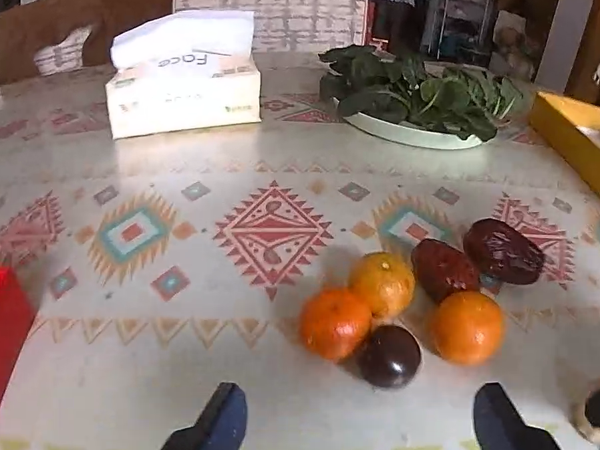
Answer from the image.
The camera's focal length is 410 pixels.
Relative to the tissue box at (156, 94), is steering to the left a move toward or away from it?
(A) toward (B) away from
A
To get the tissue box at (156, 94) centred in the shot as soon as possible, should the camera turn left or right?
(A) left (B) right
A
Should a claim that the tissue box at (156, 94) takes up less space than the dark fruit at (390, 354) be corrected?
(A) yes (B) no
A
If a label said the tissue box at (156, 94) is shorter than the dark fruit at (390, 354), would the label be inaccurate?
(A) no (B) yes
B
